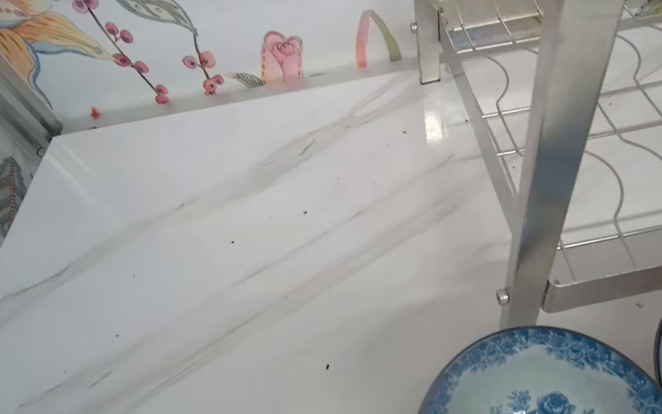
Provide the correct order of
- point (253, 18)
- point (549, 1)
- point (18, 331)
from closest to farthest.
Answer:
point (549, 1) → point (18, 331) → point (253, 18)

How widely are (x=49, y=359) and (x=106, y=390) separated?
5.6 centimetres

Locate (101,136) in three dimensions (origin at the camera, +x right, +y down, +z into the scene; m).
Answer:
(-0.226, -0.066, 0.497)

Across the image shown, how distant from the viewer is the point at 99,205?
43.7 centimetres

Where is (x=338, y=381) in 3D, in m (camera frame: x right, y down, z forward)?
(0.007, 0.105, 0.285)

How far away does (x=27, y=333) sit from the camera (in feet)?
1.209

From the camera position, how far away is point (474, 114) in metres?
0.305

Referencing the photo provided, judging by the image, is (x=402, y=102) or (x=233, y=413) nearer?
(x=233, y=413)

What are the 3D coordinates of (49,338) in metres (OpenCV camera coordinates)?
(-0.200, 0.091, 0.361)

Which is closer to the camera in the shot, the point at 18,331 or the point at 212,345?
the point at 212,345

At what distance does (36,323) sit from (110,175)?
140 mm

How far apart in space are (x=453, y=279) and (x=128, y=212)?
0.290 metres

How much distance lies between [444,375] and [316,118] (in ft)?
0.954

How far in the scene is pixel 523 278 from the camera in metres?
0.212

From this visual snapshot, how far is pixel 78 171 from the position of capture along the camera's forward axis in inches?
18.59

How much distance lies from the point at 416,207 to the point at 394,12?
0.226m

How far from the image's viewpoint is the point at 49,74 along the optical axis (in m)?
0.522

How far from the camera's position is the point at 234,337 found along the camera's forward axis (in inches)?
12.71

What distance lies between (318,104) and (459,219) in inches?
7.65

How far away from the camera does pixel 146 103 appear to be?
1.794 ft

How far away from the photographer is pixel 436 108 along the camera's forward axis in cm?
41.1

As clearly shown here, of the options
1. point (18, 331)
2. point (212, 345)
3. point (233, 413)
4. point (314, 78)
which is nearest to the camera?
point (233, 413)

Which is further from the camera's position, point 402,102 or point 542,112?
point 402,102
